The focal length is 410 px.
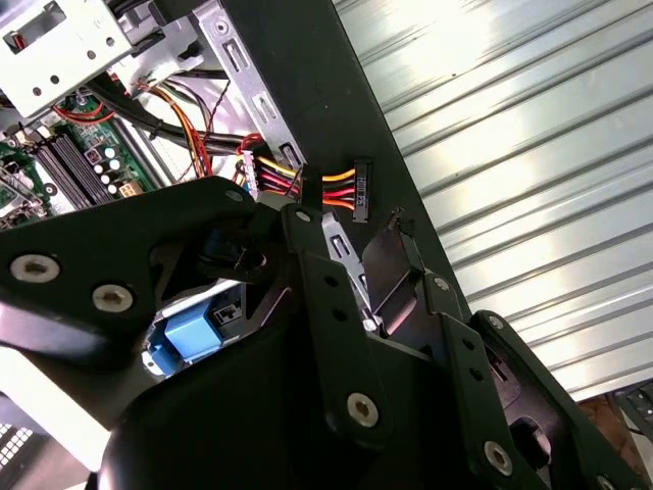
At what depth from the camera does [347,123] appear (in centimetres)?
16.4

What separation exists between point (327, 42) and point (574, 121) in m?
0.270

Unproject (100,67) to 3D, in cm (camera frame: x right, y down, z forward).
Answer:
(-9.5, -7.4, 16.9)

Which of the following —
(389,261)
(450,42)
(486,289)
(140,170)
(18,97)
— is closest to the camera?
(389,261)

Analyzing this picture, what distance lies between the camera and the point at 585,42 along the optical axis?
304mm

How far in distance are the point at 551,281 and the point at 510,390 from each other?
13.06 inches

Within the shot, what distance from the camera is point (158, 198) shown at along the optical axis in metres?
0.092

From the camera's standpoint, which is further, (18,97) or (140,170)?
(140,170)

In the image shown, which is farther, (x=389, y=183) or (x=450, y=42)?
(x=450, y=42)

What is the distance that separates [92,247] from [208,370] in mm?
31

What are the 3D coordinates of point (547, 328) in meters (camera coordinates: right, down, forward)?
(0.227, 0.087, 0.408)

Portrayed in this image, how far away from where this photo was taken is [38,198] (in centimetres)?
34.6

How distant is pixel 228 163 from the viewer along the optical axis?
1.071 feet

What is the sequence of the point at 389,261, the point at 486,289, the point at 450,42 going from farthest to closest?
1. the point at 486,289
2. the point at 450,42
3. the point at 389,261

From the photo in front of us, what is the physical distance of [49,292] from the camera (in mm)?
61

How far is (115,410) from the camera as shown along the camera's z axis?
61 mm

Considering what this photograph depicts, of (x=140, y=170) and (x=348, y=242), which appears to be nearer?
(x=348, y=242)

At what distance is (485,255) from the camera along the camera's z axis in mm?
380

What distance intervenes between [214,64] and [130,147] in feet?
0.327

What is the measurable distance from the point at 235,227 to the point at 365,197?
71 mm

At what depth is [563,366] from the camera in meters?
0.426

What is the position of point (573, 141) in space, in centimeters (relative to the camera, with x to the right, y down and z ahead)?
(20.8, -8.5, 33.4)

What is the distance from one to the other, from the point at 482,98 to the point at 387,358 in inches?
11.75
